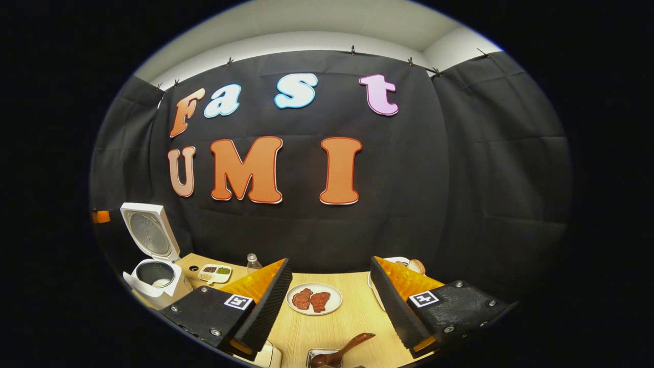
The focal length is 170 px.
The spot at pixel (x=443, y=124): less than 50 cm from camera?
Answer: no
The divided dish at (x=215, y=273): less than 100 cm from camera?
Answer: yes
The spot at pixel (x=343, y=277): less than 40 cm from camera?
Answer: no
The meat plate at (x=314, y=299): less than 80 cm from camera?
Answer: yes
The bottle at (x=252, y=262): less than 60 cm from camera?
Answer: yes
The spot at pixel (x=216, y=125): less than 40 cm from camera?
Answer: no
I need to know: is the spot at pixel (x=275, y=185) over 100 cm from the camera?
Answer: no
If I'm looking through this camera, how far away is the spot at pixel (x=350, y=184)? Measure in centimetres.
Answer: Depth: 69.8 cm.
